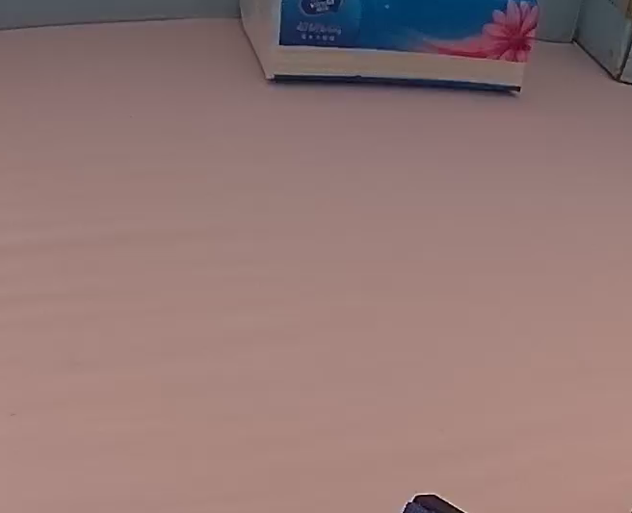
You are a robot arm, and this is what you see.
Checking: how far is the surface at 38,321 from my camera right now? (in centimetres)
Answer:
22.1 centimetres
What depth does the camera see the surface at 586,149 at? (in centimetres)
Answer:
38.3 centimetres
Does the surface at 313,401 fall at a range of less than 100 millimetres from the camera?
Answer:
no
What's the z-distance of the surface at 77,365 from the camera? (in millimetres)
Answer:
210 millimetres
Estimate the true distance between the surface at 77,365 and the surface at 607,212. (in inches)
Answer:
10.0 inches
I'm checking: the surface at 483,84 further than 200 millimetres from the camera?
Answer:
yes
